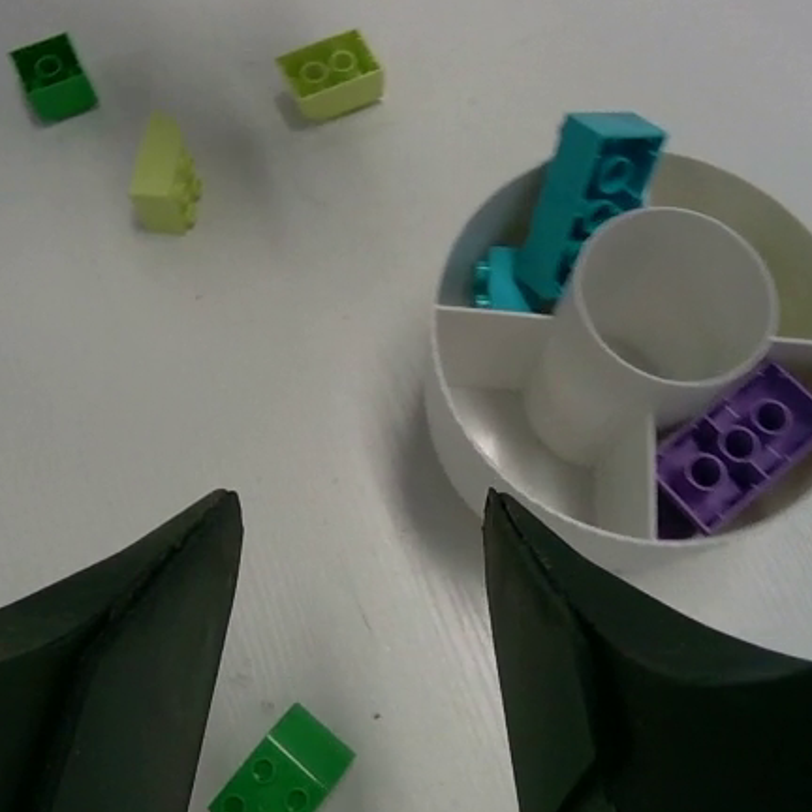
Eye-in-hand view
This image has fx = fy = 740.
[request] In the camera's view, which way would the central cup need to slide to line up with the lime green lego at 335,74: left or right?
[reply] Left.
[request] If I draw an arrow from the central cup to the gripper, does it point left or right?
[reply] Left.
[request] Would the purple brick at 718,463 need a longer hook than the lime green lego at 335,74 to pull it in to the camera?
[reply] No.
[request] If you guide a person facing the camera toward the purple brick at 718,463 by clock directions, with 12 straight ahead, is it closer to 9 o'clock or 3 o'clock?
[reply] 9 o'clock.
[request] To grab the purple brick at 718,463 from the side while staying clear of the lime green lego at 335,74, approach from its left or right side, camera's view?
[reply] Right.
